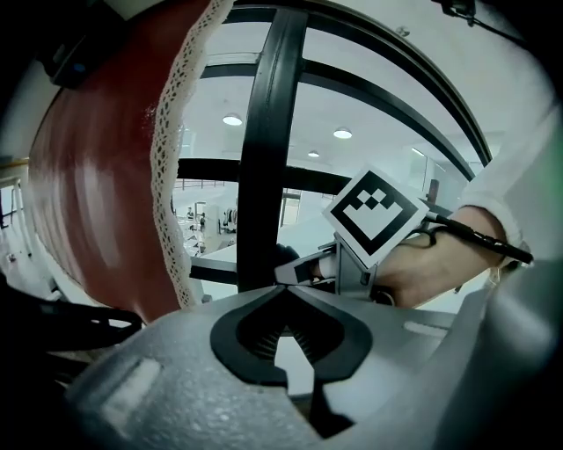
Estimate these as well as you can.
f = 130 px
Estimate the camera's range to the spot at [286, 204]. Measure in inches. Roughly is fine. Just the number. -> 307
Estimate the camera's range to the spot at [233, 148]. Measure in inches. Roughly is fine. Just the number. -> 242
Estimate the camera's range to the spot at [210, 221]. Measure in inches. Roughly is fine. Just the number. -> 267
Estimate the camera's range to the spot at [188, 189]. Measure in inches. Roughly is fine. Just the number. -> 151
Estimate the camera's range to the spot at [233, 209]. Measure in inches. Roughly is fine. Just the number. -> 278
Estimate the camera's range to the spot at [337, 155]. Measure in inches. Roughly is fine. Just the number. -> 223
